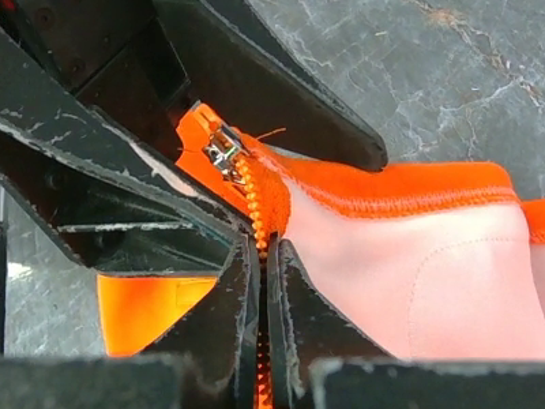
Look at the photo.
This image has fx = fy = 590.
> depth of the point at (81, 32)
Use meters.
0.177m
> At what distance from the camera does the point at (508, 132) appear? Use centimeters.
30.1cm
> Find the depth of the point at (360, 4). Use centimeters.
36.9cm
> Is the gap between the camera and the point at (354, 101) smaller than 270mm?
no
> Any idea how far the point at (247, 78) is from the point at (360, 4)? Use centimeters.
20.8cm
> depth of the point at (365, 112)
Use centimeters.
34.0cm
